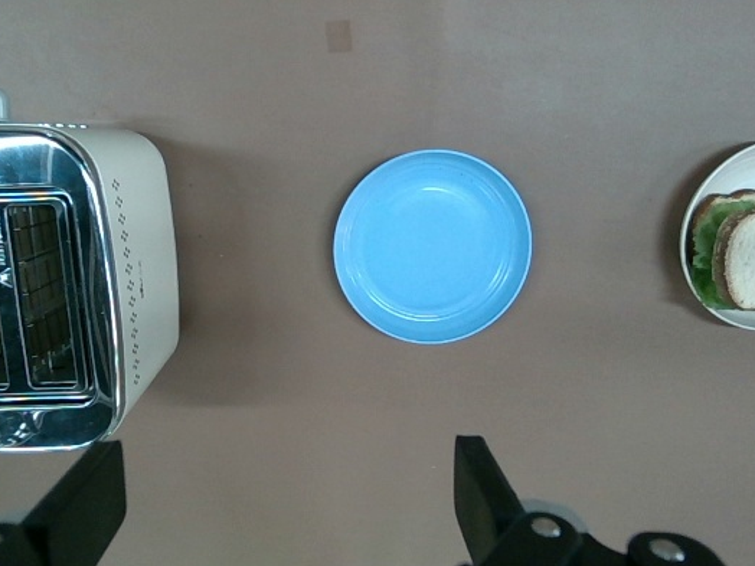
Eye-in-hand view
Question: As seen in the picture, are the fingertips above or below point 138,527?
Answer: The fingertips appear above point 138,527 in the picture.

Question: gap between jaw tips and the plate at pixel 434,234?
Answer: The Euclidean distance from the gripper fingertips to the plate at pixel 434,234 is 429mm.

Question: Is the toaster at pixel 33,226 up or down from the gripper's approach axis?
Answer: For pointing at the toaster at pixel 33,226, the required vertical shift in the end effector's frame is up.

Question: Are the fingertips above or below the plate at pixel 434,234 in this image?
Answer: In the image, the fingertips are below the plate at pixel 434,234.

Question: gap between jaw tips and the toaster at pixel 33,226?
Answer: The Euclidean distance from the gripper fingertips to the toaster at pixel 33,226 is 335mm.

